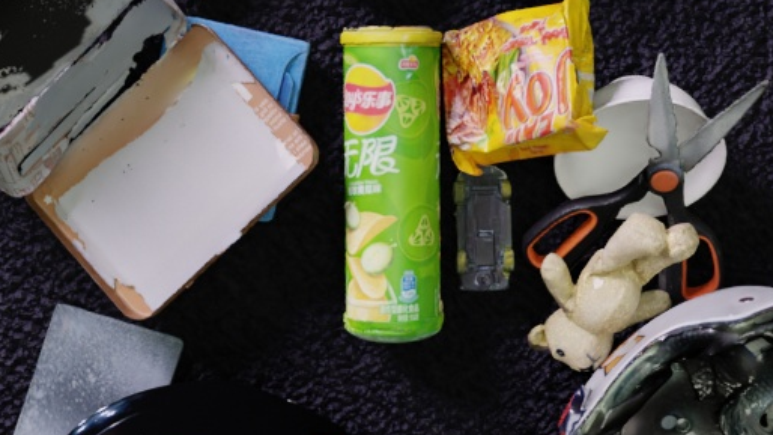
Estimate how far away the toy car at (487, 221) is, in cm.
99.8
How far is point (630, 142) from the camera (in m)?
0.947
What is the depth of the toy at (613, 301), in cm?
96.4
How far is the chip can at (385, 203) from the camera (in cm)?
97.2
